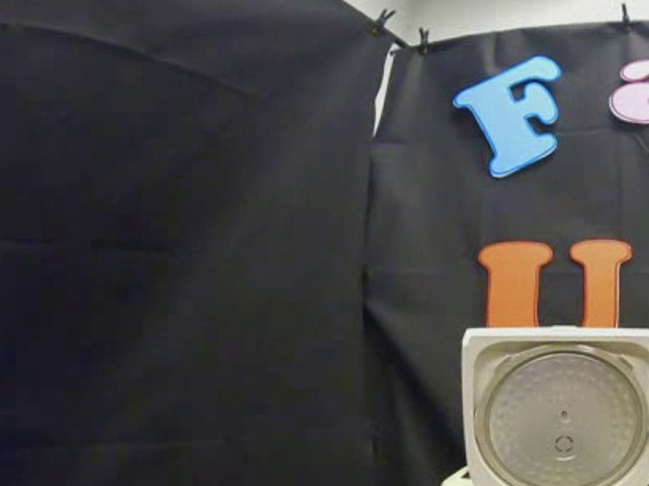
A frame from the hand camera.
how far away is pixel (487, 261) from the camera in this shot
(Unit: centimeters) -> around 100.2 cm
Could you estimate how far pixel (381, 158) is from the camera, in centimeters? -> around 122.2 cm
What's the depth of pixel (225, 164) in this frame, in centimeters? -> around 98.1 cm
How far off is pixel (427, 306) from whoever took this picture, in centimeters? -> around 103.8 cm
